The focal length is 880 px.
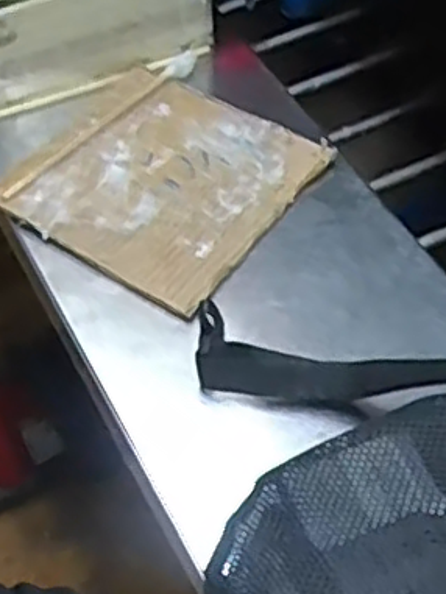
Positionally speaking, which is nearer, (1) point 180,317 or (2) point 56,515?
(1) point 180,317

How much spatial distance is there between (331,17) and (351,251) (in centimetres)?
32.3

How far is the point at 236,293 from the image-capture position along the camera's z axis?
585mm

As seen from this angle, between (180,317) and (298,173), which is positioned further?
(298,173)

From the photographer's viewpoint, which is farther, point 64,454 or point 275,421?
point 64,454

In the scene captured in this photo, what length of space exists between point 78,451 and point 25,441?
91mm

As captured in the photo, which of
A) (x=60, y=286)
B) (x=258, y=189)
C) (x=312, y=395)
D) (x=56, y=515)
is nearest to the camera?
(x=312, y=395)

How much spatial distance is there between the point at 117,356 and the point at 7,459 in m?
0.803

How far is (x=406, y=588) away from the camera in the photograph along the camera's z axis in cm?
37.7

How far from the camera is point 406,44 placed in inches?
35.83

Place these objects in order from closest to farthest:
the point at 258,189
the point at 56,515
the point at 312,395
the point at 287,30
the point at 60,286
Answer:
the point at 312,395 → the point at 60,286 → the point at 258,189 → the point at 287,30 → the point at 56,515

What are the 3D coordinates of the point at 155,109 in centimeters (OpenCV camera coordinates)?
(-5.2, -14.1, 69.7)

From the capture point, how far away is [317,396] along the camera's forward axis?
52.7 centimetres

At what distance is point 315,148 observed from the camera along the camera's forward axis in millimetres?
654

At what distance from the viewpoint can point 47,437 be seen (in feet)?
4.318

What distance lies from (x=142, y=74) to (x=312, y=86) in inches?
6.18

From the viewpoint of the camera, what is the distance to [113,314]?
0.574 metres

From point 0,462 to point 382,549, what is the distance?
996 mm

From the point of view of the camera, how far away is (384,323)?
57.4cm

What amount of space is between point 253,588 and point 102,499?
3.225 ft

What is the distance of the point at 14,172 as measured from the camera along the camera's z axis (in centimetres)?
64.4

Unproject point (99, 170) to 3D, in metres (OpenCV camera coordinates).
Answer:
(-0.090, -0.090, 0.651)

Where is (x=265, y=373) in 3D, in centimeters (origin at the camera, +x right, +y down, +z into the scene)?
(2.6, 4.6, 52.7)
